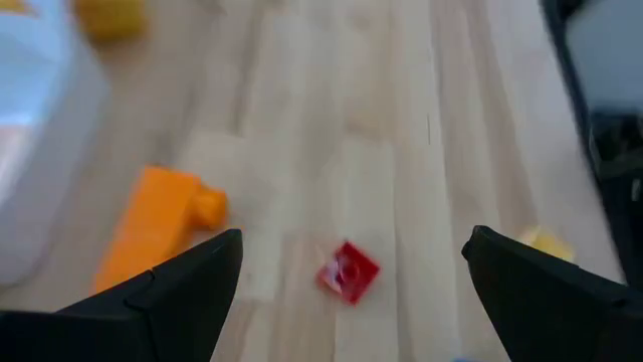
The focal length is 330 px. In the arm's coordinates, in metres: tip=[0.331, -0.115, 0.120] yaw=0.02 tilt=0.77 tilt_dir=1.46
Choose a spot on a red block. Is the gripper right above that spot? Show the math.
Red block: pixel (350, 270)
Spot straight below the gripper: (316, 286)
Error right in the picture ≈ 0.021 m
Error up in the picture ≈ 0.008 m
Picture right, in the arm's axes = (cos(yaw), sin(yaw)) = (cos(0.02), sin(0.02)) = (1.000, 0.020)
Picture up, in the arm's axes = (-sin(yaw), cos(yaw)) = (-0.020, 1.000)
Move = error right × picture right + error up × picture up = 0.021 × (1.000, 0.020) + 0.008 × (-0.020, 1.000) = (0.021, 0.008) m
Goal = tip + move = (0.331, -0.115) + (0.021, 0.008) = (0.352, -0.107) m
Length of the move = √(0.021² + 0.008²) = 0.022 m
Lined up (within 0.02 m)? 0.022 ≥ 0.02, so no
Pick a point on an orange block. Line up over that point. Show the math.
Orange block: pixel (156, 231)
Spot straight below the gripper: (316, 286)
Error right in the picture ≈ -0.105 m
Error up in the picture ≈ 0.028 m
Picture right, in the arm's axes = (cos(yaw), sin(yaw)) = (cos(0.02), sin(0.02)) = (1.000, 0.020)
Picture up, in the arm's axes = (-sin(yaw), cos(yaw)) = (-0.020, 1.000)
Move = error right × picture right + error up × picture up = -0.105 × (1.000, 0.020) + 0.028 × (-0.020, 1.000) = (-0.106, 0.026) m
Goal = tip + move = (0.331, -0.115) + (-0.106, 0.026) = (0.225, -0.089) m
Length of the move = √((-0.106)² + 0.026²) = 0.109 m
Lined up before moving (within 0.02 m)? 0.109 ≥ 0.02, so no
